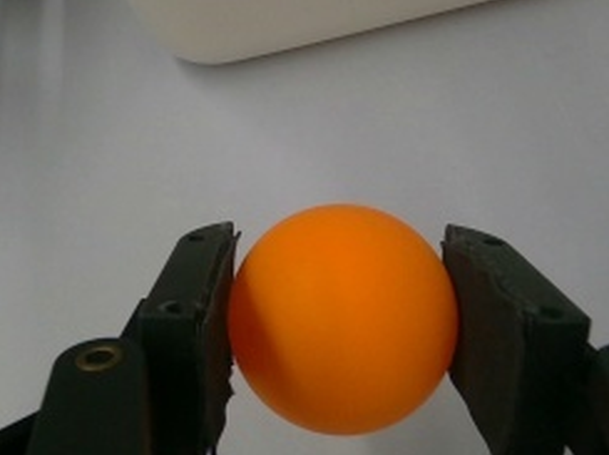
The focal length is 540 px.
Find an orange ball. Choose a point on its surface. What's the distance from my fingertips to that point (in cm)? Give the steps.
Where the fingertips would meet: at (327, 257), depth ~ 11.2 cm
Orange ball: at (341, 309), depth ~ 8.0 cm
Forward = object depth - fingertip depth = 8.0 - 11.2 = -3.2 cm
Right of the fingertips ~ 0.0 cm
Down from the fingertips ~ 0.6 cm
Distance = sqrt(forward**2 + right**2 + down**2) = sqrt((-3.2)**2 + 0.0**2 + 0.6**2) = 3.3 cm
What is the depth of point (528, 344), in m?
0.07
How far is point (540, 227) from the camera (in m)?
0.17
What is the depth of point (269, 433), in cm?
16.0
